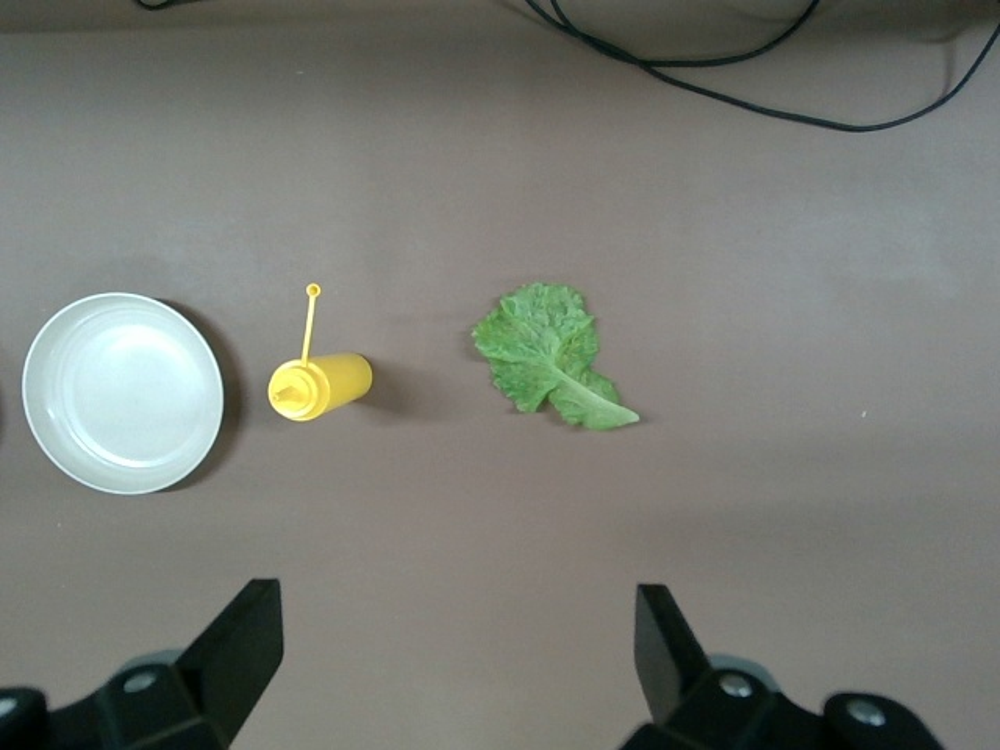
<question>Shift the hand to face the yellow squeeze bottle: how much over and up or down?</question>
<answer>Left 5.3 inches; up 0.8 inches.</answer>
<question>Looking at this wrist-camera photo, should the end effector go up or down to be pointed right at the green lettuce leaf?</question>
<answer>Up.</answer>
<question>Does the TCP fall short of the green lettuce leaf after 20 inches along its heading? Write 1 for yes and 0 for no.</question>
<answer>0</answer>
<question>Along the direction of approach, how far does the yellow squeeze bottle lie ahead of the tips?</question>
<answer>11.5 inches.</answer>
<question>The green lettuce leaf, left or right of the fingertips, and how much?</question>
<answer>Right 1.8 inches.</answer>
